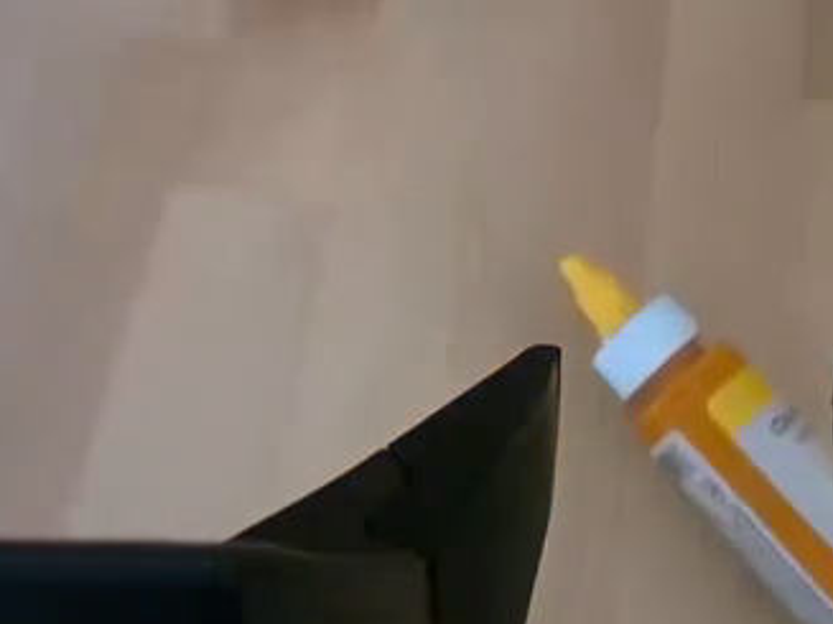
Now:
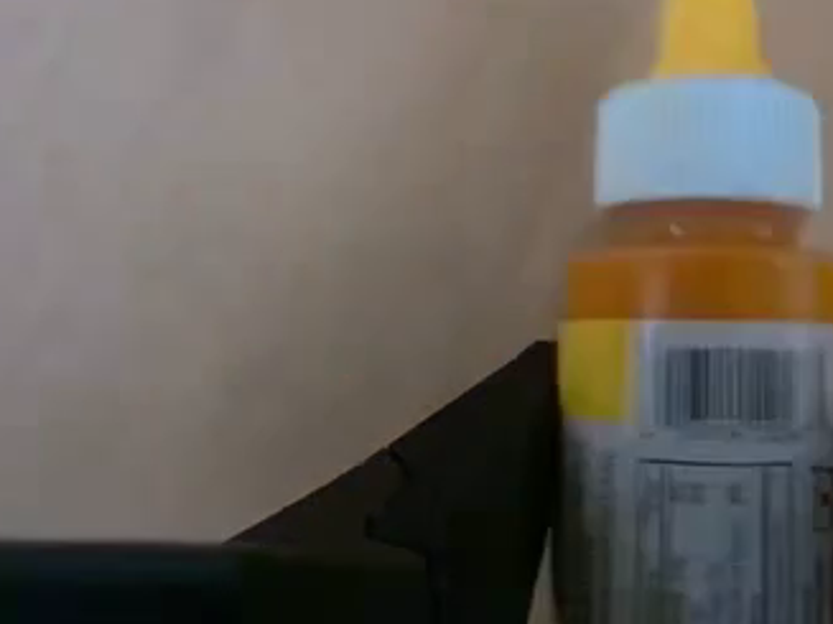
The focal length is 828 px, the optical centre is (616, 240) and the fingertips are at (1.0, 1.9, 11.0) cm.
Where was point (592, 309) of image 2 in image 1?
[661, 433]
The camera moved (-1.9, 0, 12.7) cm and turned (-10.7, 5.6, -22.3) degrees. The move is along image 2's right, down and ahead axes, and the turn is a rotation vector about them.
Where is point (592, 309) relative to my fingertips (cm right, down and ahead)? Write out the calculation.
Match in image 1: (661, 433)
Lens distortion: small
Without the rotation = (661, 433) rotated by (10.7, -5.6, 22.3) degrees = (536, 266)
Parallax in x = 536 − 592 = -56 px
Pixels from centre = 536 − 616 = -80 px
Depth = (focal length × move right − pixels from centre × move ahead) / parallax = (828 × (-1.9) − (-80) × 12.7) / (-56) = (-1573.2 − (-1016)) / (-56) = -557.2 / (-56) = 10.0 cm
Right of the camera = (x − centre x) × depth / focal length = (592 − 616) × 10.0 / 828 = -0.3 cm
Down from the camera = (y − centre y) × depth / focal length = (309 − 240) × 10.0 / 828 = 0.8 cm
Offset = (right, down, depth) − fingertips = (-0.3, 0.8, 10.0) − (1.0, 1.9, 11.0) = (-1.3, -1.1, -1.0) cm
Would the fingertips close on that exact spot? maybe
